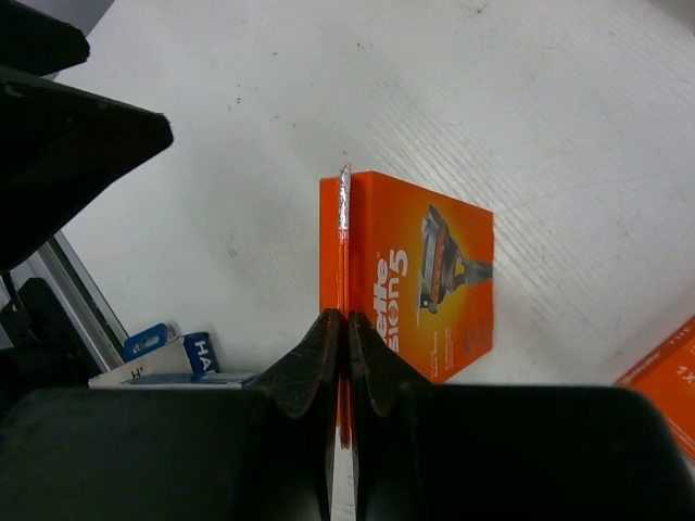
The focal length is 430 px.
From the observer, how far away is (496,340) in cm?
30.8

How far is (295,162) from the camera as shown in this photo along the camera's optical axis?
359 millimetres

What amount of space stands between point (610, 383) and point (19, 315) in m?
0.547

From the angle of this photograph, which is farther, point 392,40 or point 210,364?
point 210,364

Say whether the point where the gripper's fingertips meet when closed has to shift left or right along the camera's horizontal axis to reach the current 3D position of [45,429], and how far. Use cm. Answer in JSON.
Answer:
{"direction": "left", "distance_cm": 2.0}

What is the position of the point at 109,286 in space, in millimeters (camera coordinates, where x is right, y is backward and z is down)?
(-232, -418, 27)

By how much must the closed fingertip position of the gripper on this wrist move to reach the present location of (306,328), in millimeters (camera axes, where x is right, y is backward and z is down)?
(-29, -204, 38)

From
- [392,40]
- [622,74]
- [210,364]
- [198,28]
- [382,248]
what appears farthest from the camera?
[198,28]

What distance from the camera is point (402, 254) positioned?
6.95 inches

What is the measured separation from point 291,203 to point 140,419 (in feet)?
1.096

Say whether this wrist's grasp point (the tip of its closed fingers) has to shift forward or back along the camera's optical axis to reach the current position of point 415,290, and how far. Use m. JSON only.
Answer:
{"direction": "forward", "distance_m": 0.039}

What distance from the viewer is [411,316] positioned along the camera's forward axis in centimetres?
18.4

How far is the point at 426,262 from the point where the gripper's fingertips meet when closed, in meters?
0.065

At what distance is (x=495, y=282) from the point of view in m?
0.309

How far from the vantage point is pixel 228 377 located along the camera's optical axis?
0.314 meters

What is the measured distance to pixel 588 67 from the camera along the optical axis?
29.4 centimetres

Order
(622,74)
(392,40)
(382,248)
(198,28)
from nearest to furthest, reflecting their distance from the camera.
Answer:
(382,248) → (622,74) → (392,40) → (198,28)

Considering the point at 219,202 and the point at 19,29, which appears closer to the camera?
the point at 19,29

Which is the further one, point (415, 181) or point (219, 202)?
point (219, 202)

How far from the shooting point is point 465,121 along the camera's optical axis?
1.044 feet

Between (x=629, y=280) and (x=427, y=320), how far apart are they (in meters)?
0.175

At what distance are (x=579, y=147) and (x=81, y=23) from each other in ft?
1.596

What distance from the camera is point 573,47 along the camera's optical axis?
297mm

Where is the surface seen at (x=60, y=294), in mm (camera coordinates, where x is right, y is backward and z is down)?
(-294, -437, 37)

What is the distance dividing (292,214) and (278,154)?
5.3 cm

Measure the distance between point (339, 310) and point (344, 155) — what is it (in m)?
0.228

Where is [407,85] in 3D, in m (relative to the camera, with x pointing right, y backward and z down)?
(0.049, -0.332, -0.136)
